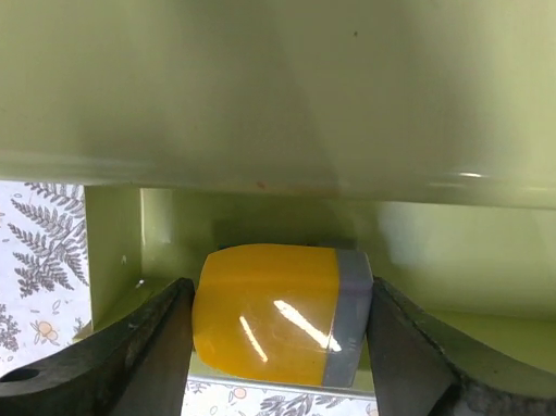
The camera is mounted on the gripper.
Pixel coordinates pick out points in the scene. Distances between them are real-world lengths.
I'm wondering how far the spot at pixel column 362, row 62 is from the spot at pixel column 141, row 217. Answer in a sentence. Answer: The 3D distance between the spot at pixel column 141, row 217 and the spot at pixel column 362, row 62 comes to 15.3 cm.
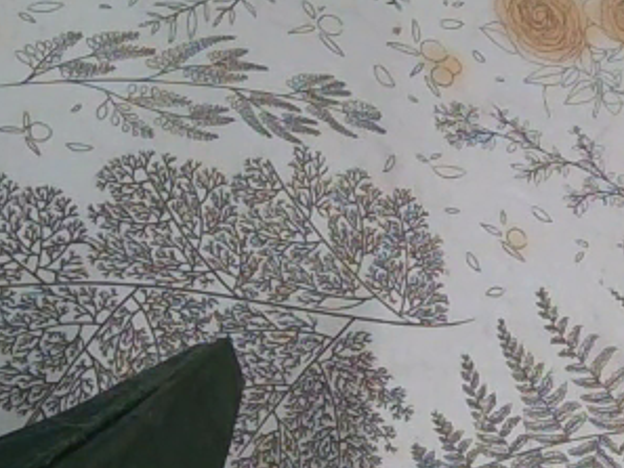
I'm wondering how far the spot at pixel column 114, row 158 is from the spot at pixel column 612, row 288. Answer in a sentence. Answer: The 3D distance between the spot at pixel column 612, row 288 and the spot at pixel column 114, row 158 comes to 16.7 cm.
